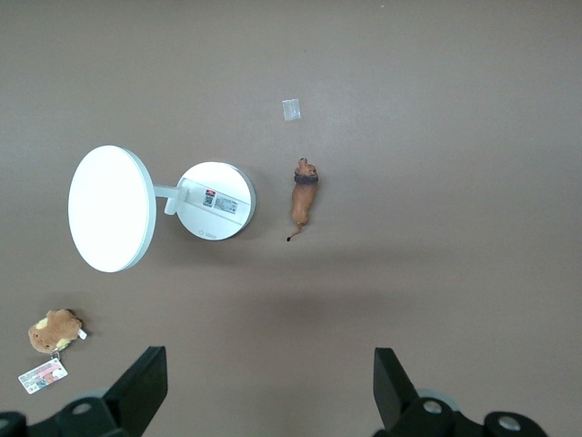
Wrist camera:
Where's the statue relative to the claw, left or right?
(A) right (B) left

A

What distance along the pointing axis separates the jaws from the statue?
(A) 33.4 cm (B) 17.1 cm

A

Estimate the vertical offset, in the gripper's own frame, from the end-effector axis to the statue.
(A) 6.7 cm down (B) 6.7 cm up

B

